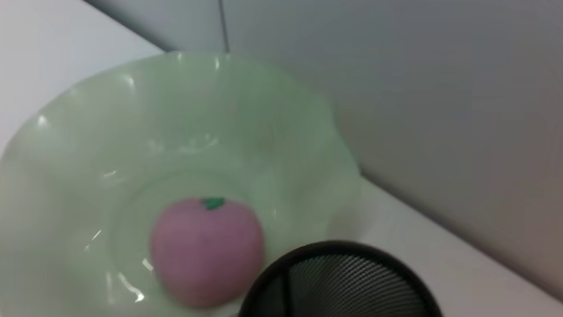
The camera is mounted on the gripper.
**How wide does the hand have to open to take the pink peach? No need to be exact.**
0.06 m.

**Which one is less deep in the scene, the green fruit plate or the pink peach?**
The pink peach.

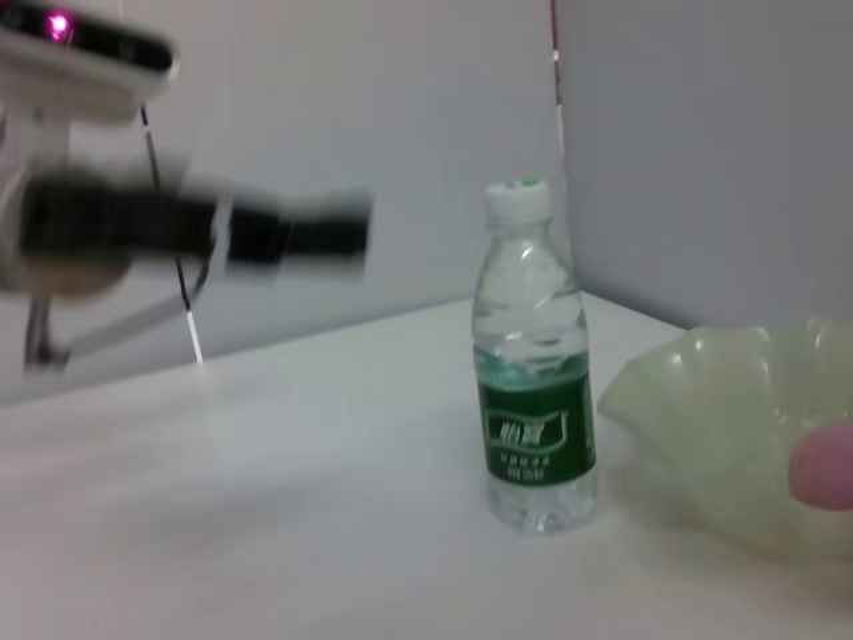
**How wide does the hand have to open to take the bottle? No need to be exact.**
0.06 m.

